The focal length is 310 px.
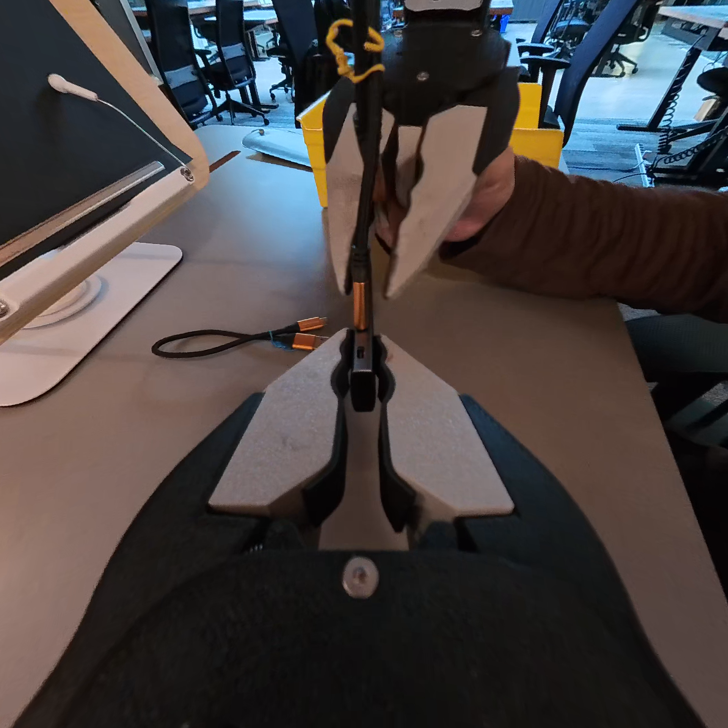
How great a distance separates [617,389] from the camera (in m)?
0.23

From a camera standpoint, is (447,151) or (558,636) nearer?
(558,636)

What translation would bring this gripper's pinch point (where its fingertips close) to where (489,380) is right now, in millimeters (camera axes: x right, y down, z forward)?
(99, 28, 88)

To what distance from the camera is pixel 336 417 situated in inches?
3.39

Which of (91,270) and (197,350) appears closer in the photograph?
(91,270)

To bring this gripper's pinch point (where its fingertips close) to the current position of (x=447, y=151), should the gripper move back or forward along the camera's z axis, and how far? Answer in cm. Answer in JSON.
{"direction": "back", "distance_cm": 1.9}

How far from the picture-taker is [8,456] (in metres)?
0.21

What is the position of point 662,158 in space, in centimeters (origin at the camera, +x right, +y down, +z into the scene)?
(230.5, -158.3, 235.5)

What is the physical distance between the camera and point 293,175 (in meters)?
0.51

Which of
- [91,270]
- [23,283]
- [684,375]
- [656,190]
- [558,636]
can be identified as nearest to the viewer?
[558,636]

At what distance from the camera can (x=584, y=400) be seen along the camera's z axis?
0.23 meters

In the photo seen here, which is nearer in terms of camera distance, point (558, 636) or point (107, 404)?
point (558, 636)

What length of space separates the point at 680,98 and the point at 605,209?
489.3 centimetres

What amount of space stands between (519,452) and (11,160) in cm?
32.6

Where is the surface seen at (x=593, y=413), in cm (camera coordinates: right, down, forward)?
(16.5, 3.6, 21.9)

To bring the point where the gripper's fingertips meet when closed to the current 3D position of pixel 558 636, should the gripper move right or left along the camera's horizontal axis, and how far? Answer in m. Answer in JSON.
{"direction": "right", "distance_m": 0.028}

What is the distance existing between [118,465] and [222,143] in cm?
67.4

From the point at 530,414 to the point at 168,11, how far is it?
9.813 ft

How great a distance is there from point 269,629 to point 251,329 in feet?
0.87

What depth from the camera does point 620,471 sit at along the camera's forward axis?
0.635ft

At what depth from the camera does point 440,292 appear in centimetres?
30.8

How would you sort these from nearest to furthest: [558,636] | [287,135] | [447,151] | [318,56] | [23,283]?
[558,636]
[447,151]
[23,283]
[287,135]
[318,56]

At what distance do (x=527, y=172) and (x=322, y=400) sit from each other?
0.28 metres

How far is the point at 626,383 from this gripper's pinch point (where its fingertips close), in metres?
0.22

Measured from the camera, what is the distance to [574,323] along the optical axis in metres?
0.28

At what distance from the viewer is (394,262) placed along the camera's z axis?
0.403 ft

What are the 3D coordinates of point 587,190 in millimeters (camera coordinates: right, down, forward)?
(185, -144, 254)
